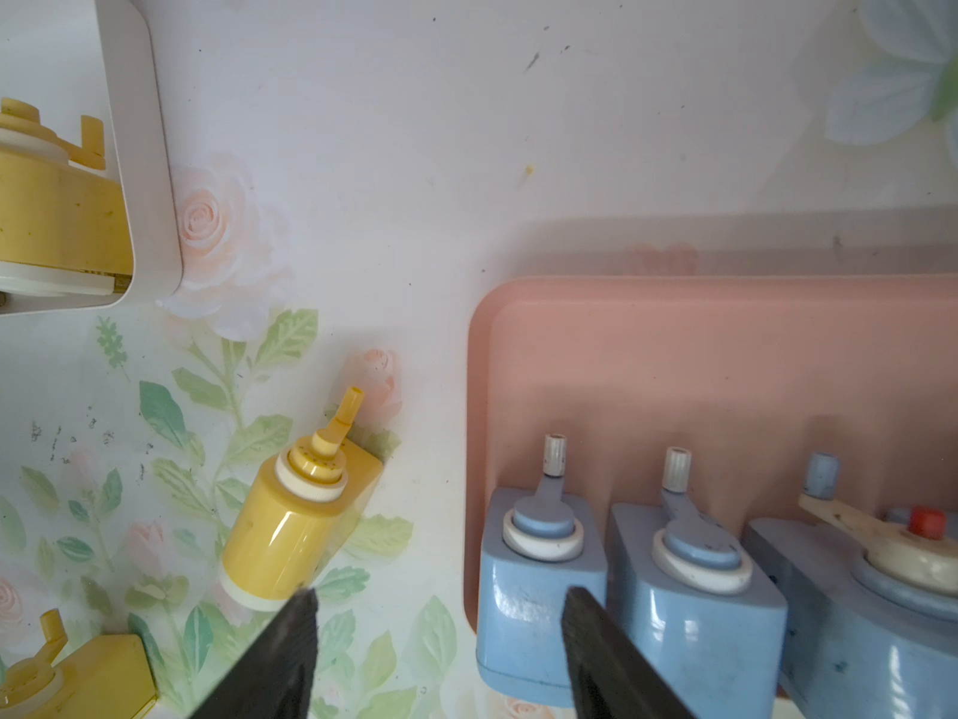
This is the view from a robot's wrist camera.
How far are the tips of the gripper jaws from the pink tray seen at 755,370? Use centimetres. Answer in a sentence.
The distance from the fingertips to the pink tray seen at 755,370 is 20.5 centimetres.

